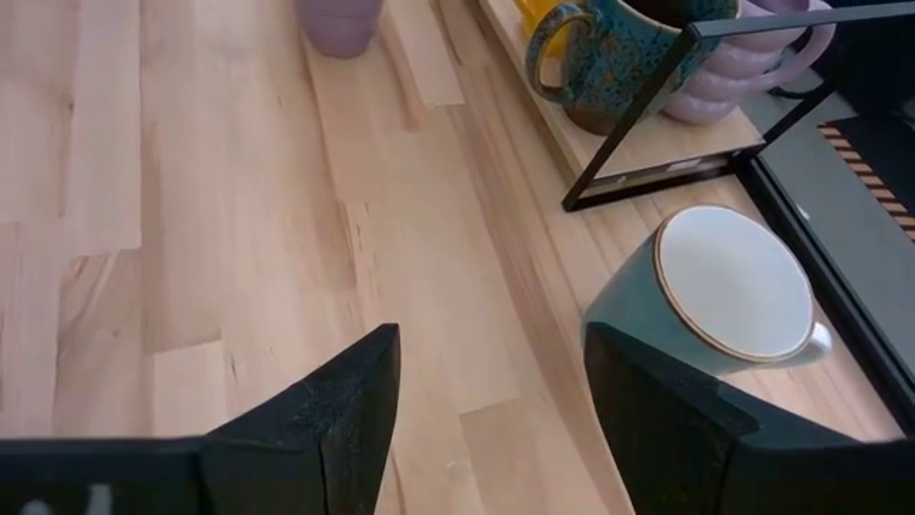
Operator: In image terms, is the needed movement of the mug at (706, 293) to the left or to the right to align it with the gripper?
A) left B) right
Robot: A
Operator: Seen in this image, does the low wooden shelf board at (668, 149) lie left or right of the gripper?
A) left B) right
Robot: B
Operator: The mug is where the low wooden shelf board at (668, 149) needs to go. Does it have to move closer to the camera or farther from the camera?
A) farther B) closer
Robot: B
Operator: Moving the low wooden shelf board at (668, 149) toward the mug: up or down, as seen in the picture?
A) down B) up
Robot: A
